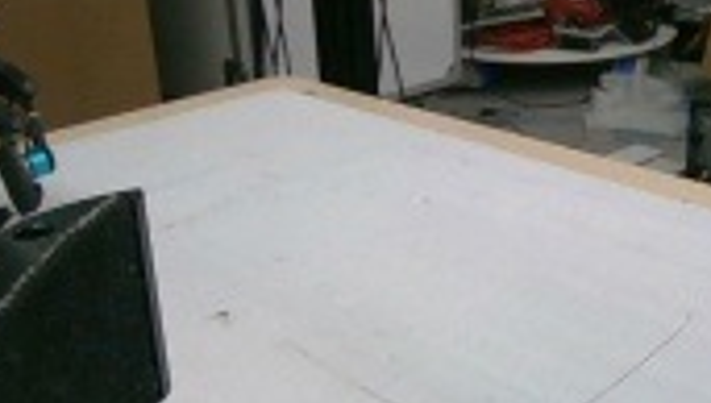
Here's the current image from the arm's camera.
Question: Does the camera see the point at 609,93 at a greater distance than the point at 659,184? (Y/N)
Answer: Y.

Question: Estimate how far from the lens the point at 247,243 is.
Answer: From where the picture was taken, the point at 247,243 is about 49.5 centimetres away.

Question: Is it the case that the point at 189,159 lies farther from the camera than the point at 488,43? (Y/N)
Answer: N.

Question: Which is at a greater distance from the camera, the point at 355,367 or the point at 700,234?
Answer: Looking at the point at 355,367 and the point at 700,234, the one further back is the point at 700,234.

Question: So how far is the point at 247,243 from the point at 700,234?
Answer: In the real scene, the point at 247,243 and the point at 700,234 are separated by 24.0 centimetres, point to point.

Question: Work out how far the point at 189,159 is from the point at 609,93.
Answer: The Euclidean distance from the point at 189,159 to the point at 609,93 measures 235.0 centimetres.

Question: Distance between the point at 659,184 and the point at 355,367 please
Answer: The straight-line distance between the point at 659,184 and the point at 355,367 is 28.2 centimetres.

